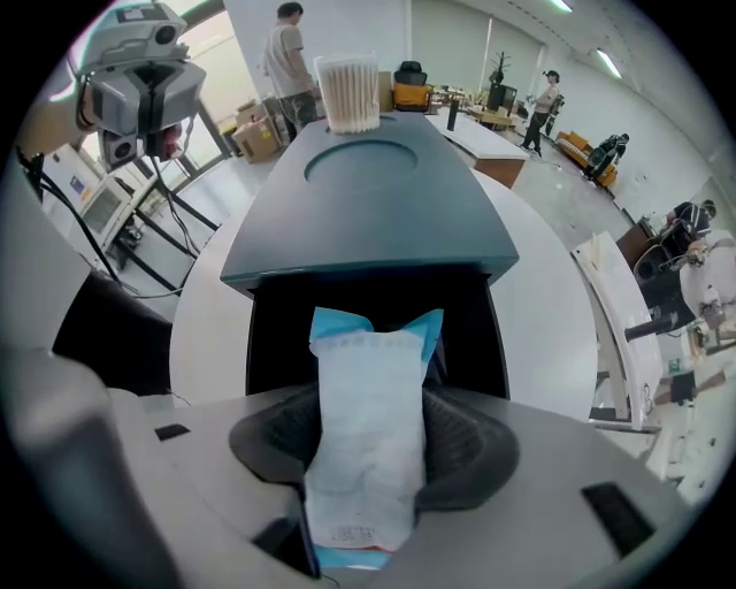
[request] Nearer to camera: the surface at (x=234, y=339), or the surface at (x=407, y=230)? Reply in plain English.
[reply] The surface at (x=407, y=230) is closest.
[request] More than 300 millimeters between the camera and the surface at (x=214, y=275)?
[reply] nope
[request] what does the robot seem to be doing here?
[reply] it seems to be putting a packet into the box or taking it out.
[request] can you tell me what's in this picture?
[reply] a gripper is holding a white and blue packet in front of a dark teal box with an open front, with a clear container of cotton swabs on top and a few people in the room behind.
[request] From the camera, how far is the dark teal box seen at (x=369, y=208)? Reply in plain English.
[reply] Around 97 millimeters.
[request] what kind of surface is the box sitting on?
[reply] a round white table
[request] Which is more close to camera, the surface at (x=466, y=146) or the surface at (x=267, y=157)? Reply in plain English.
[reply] Looks like the surface at (x=466, y=146).
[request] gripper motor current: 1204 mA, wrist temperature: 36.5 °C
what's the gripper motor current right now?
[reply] 1204 mA
